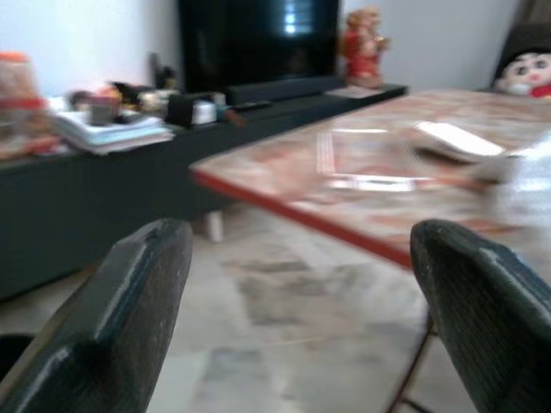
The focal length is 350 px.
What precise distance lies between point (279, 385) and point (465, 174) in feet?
2.48

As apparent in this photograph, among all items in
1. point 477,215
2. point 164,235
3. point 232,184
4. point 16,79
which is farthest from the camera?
point 16,79

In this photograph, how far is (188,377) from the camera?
3.080 ft

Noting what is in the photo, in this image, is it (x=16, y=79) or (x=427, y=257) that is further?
(x=16, y=79)

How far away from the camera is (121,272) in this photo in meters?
0.07

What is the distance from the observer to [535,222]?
0.29 meters

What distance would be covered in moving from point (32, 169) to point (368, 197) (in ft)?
2.80

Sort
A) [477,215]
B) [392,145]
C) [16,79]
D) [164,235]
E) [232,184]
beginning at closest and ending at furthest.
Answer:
[164,235], [477,215], [232,184], [392,145], [16,79]

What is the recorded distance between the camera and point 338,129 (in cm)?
58.2

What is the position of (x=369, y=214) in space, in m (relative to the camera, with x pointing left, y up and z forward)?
(-0.086, -0.008, 0.326)

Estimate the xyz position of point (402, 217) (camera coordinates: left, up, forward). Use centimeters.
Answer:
(-11.5, -1.0, 32.0)

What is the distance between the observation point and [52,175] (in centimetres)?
87.9

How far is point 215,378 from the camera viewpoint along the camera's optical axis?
0.94m

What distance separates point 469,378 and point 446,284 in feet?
0.06

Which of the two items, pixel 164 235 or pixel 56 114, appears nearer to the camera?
pixel 164 235

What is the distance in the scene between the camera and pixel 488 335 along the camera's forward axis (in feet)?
0.22

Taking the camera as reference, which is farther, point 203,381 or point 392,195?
point 203,381

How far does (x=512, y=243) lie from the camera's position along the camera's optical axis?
0.27 m

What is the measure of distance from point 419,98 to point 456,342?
2.855 feet

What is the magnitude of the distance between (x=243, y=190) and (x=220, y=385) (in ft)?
2.39

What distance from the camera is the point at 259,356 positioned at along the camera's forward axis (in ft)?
3.27

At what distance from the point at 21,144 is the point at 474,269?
42.94 inches

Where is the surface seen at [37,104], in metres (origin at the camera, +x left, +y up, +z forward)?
(0.661, 0.282, 0.960)
